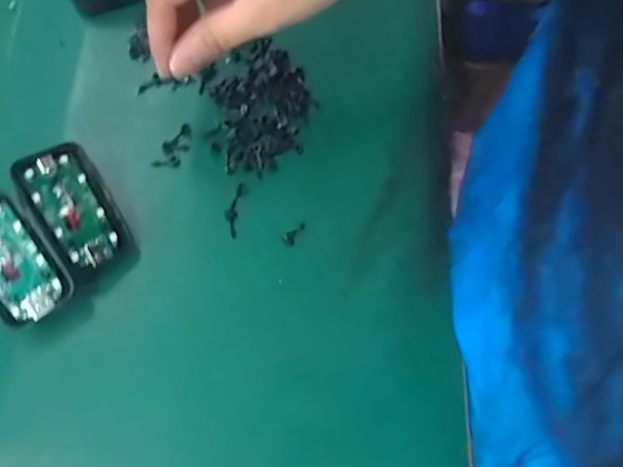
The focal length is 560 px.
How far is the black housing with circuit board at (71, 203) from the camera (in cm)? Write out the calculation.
Endpoints: (37, 152), (111, 264)
Actual size ≈ 7.5 cm
Size in pixels = √((111 - 37)² + (264 - 152)²) = 134 px
Distance from the camera = focal length × actual size / size in pixels = 560 × 7.5 / 134 = 31.3 cm
